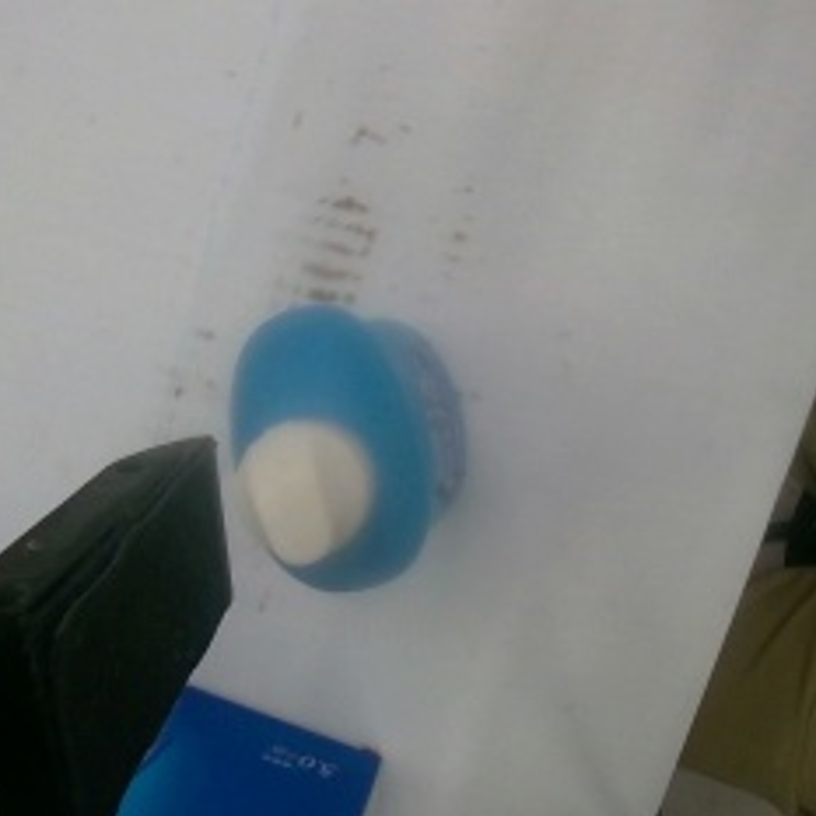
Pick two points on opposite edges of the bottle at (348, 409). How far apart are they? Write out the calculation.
Real span: about 7.9 cm
Edge pixels: (348, 313), (348, 586)
Span in pixels = 586 - 313 = 273 px
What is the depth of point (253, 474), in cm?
18.1
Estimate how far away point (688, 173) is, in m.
0.355
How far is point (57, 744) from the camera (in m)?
0.064
